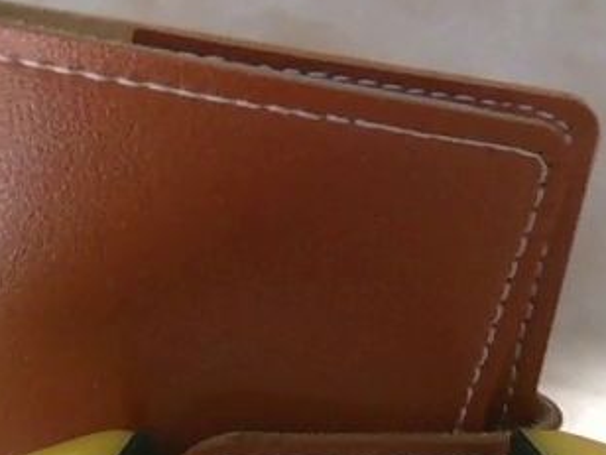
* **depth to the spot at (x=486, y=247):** 90 millimeters
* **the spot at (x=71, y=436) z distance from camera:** 93 millimeters
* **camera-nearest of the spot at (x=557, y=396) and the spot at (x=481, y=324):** the spot at (x=481, y=324)
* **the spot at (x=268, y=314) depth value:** 91 millimeters
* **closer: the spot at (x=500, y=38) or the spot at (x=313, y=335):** the spot at (x=313, y=335)
